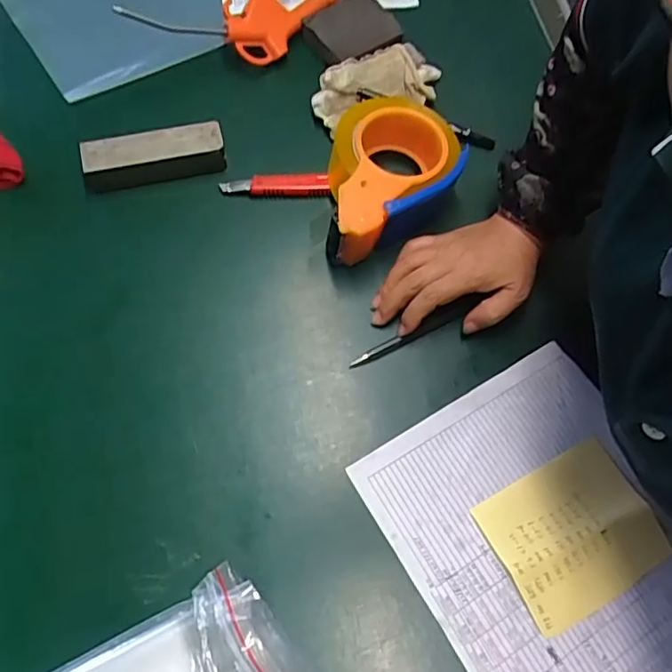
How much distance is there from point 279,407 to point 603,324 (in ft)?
0.819

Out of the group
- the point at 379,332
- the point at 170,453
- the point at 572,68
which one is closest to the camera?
the point at 572,68

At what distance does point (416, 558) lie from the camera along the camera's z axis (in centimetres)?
41.9

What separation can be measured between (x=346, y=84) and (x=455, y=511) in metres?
0.409

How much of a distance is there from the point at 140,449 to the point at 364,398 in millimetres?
176

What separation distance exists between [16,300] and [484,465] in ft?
1.320

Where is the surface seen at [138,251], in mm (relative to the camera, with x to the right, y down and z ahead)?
(-173, -74, 510)

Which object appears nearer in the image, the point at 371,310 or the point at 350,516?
the point at 350,516

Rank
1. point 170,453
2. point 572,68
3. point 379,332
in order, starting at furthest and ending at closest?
point 379,332 → point 170,453 → point 572,68

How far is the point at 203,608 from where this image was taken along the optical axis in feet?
1.262

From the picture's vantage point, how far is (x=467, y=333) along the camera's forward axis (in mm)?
485

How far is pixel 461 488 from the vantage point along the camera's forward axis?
0.442 meters

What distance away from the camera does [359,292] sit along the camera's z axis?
500 mm

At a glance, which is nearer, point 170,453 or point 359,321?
point 170,453

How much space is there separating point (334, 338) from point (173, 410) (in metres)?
0.140

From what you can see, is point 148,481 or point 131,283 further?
point 131,283

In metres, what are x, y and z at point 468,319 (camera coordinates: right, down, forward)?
(0.108, -0.013, 0.474)

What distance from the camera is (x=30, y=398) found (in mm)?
457

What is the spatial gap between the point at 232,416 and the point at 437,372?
0.561 ft

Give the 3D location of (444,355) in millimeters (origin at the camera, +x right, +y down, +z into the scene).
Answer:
(91, 16, 489)

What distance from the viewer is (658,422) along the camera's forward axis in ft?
0.853

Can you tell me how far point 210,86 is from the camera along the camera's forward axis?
1.949ft

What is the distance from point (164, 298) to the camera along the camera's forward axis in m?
0.501
